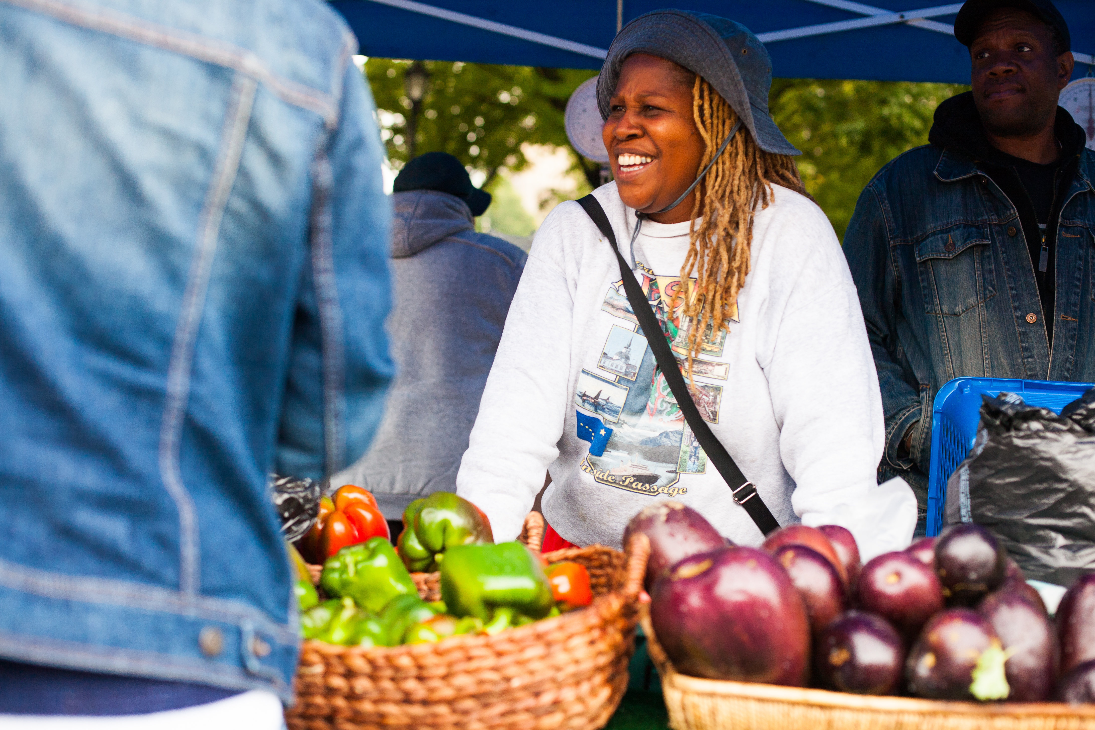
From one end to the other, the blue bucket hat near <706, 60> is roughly 0.9 feet.
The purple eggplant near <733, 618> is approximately 0.4 feet in width.
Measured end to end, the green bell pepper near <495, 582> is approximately 0.3 feet.
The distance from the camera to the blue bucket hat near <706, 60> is 5.6 feet.
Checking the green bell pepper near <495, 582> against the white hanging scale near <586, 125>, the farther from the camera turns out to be the white hanging scale.
